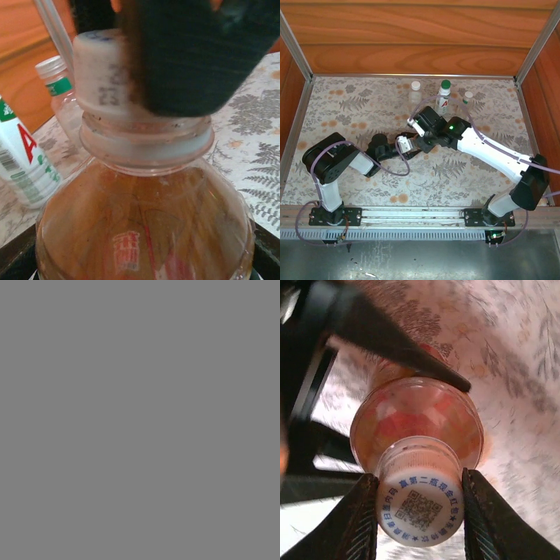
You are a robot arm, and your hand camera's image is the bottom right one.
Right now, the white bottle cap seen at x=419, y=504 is one inch from the gripper tips.
